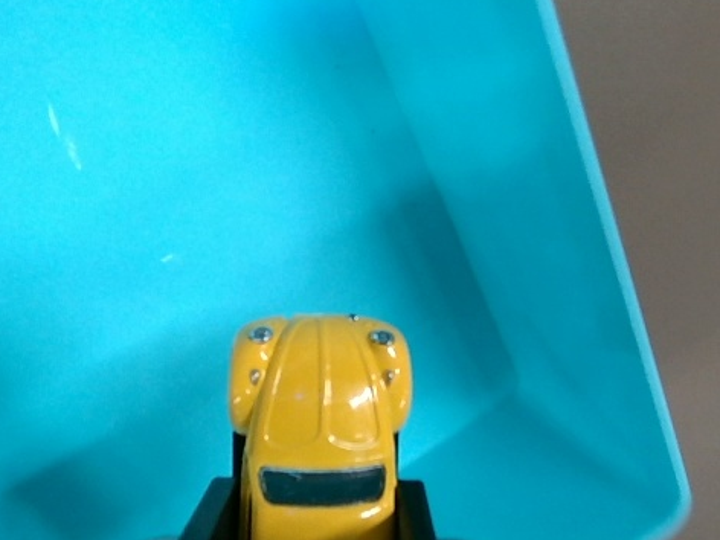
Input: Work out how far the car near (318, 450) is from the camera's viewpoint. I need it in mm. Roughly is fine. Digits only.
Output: 140
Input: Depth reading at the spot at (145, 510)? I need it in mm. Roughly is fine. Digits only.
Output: 260
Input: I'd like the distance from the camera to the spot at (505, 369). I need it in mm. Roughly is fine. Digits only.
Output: 299
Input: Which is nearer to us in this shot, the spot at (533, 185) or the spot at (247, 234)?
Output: spot at (533, 185)
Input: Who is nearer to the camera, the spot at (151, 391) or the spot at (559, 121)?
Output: spot at (559, 121)
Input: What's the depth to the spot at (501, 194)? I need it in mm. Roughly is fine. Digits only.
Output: 214
